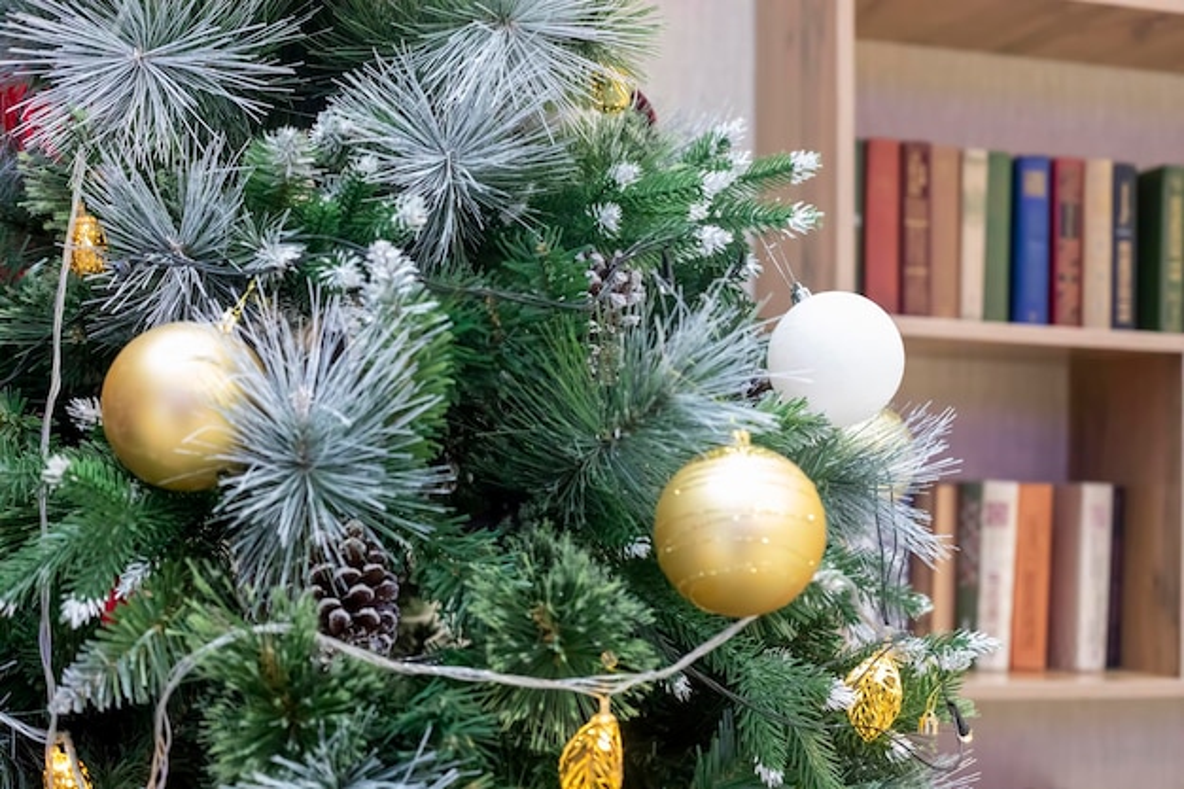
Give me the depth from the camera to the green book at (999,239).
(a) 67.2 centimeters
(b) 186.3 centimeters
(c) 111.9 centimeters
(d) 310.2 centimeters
b
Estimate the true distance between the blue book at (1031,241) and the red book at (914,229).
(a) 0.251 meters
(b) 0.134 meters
b
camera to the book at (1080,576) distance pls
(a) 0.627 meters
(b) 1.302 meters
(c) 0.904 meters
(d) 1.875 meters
d
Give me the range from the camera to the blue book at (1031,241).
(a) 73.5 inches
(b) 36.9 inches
a
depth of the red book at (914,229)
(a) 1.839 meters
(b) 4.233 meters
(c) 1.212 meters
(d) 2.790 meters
a
